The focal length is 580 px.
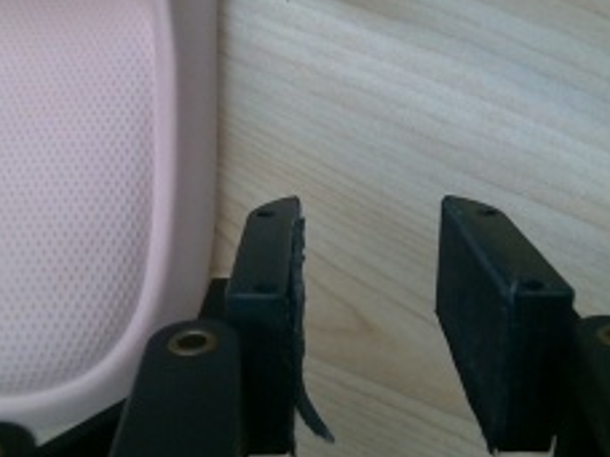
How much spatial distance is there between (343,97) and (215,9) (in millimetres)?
46

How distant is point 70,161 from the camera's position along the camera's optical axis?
145mm

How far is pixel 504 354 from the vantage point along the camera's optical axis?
2.98 inches

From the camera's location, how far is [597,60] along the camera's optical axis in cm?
17.4

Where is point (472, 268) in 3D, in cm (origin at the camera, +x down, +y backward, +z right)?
(0.6, -8.6, 2.5)

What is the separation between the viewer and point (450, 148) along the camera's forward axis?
0.564 feet

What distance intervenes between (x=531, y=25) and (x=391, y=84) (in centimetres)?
4.8

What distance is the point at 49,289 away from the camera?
0.459ft

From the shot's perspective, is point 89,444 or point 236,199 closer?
point 89,444

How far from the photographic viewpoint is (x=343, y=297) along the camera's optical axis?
0.549ft

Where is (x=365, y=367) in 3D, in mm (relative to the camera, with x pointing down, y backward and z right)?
(39, -165, 17)

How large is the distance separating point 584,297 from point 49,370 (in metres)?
0.14

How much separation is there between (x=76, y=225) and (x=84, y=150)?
1.9 centimetres

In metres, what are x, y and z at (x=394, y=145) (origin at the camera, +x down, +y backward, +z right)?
(-0.025, -0.173, 0.027)

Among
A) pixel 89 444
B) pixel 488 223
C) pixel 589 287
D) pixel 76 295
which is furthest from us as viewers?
pixel 589 287

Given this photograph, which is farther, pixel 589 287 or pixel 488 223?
pixel 589 287

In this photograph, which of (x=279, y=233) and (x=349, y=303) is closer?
(x=279, y=233)

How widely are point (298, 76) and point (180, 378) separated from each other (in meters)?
0.13

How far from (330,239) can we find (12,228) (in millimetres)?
83

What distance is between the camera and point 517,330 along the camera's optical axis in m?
0.07

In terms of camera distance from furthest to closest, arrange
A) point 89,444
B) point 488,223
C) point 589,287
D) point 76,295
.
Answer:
1. point 589,287
2. point 76,295
3. point 488,223
4. point 89,444

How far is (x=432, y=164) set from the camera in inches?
6.75

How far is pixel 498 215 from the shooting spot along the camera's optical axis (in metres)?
0.10
